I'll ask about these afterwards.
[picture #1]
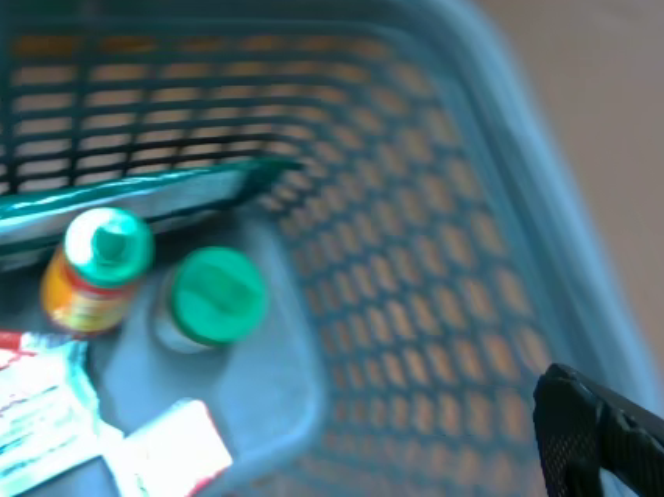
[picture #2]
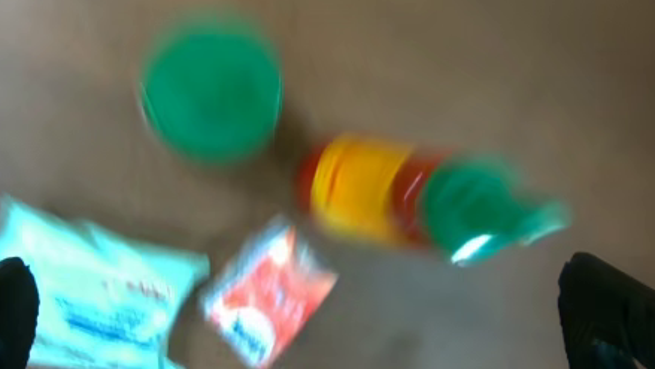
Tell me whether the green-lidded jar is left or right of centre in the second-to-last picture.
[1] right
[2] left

2

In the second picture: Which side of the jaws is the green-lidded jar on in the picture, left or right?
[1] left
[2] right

1

